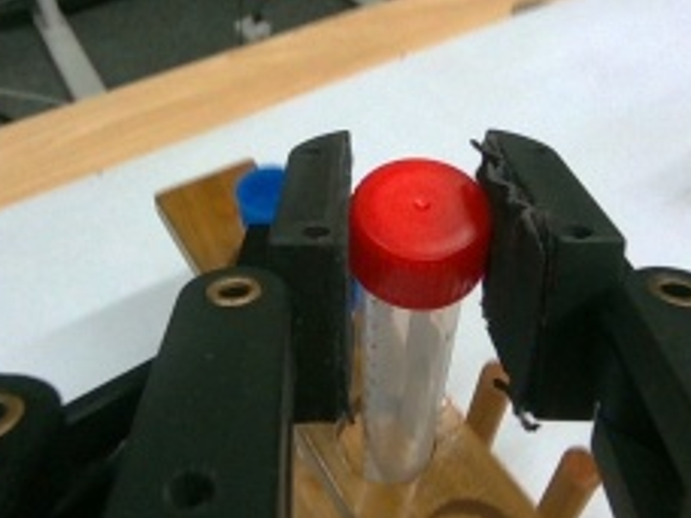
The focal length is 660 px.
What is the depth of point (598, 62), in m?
0.427
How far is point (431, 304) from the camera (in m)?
0.088
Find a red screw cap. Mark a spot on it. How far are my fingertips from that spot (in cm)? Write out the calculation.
Where the fingertips would meet: at (410, 211), depth: about 11.4 cm
Red screw cap: at (419, 204), depth: about 8.9 cm
Forward = object depth - fingertip depth = 8.9 - 11.4 = -2.5 cm
Right of the fingertips: about -0.1 cm
Down from the fingertips: about -0.3 cm
Distance = sqrt(forward^2 + right^2 + down^2) = sqrt((-2.5)^2 + (-0.1)^2 + (-0.3)^2) = 2.5 cm
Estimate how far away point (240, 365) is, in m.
0.060
